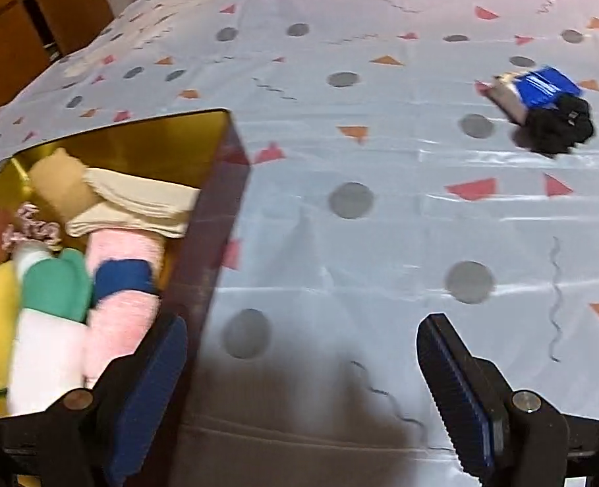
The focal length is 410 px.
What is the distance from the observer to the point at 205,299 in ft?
0.79

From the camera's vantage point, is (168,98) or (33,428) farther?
(168,98)

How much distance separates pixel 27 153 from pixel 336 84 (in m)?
0.34

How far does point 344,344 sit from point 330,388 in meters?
0.03

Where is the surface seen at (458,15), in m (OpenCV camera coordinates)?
(0.216, -0.302, 0.452)

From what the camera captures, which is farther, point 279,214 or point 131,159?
point 131,159

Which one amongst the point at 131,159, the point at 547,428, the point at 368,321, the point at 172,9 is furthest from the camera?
the point at 172,9

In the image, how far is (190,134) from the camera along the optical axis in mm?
311

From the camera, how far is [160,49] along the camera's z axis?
0.54m

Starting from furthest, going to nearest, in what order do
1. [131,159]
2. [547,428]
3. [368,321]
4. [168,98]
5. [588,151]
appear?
[168,98] > [131,159] > [588,151] > [368,321] > [547,428]

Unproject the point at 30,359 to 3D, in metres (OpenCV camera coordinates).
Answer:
(-0.157, 0.072, 0.194)

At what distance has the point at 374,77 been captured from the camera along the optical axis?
14.92 inches

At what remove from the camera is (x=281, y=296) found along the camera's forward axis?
24.5cm

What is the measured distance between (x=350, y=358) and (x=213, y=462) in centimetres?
9.3

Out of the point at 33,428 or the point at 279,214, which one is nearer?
the point at 33,428

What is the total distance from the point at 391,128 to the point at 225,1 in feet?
1.44

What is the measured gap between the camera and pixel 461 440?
3.15 inches

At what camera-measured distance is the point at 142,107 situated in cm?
43.4

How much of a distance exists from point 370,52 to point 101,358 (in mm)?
404

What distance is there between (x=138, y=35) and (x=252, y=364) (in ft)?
2.13

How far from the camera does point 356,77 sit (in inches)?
15.08

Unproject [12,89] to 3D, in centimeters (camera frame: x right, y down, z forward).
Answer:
(-87.9, -44.7, 94.3)

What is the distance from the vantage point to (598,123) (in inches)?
11.22
